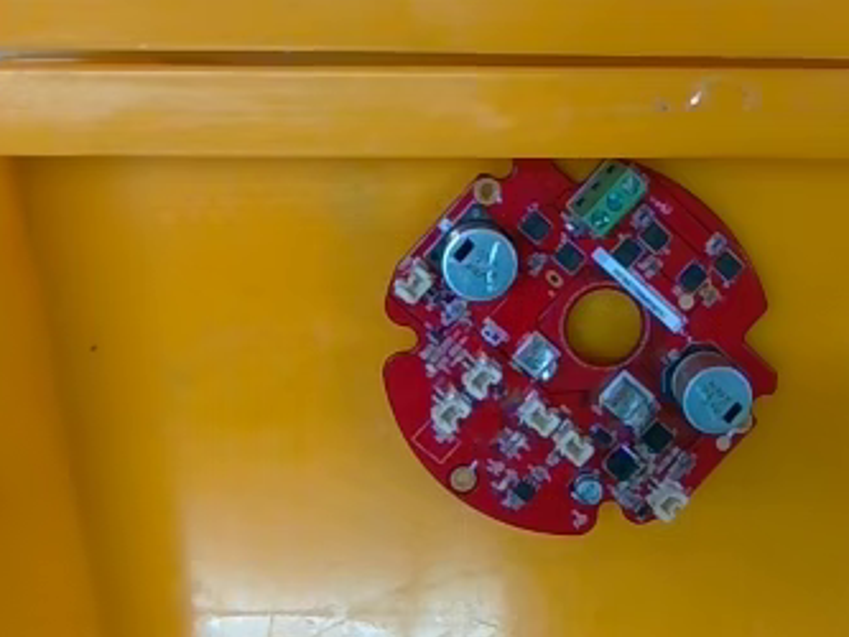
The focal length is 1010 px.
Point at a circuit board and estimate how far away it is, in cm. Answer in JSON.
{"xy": [495, 393], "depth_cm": 23.8}
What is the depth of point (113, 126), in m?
0.168
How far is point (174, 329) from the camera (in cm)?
24.5
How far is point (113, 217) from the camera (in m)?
0.236
